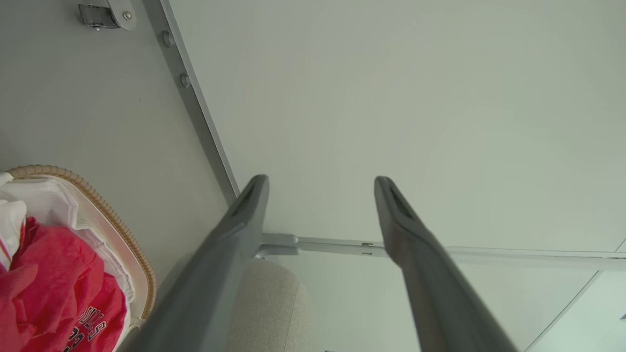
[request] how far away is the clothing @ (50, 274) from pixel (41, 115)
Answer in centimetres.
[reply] 25.9 centimetres
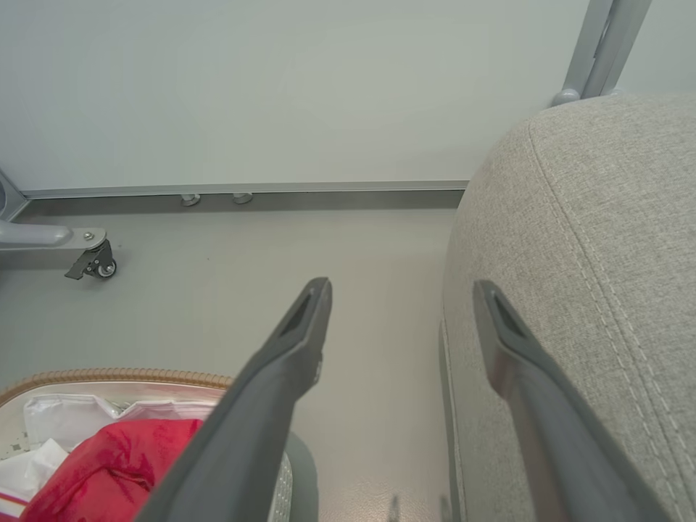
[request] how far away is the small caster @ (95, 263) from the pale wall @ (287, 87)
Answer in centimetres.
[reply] 41.7 centimetres
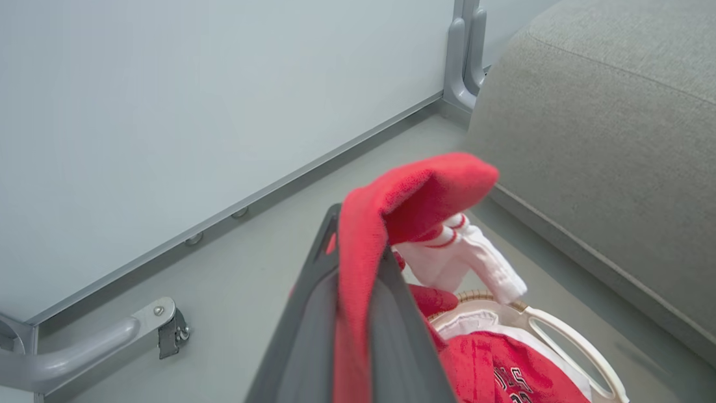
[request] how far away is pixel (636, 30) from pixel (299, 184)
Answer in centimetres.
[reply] 60.0 centimetres
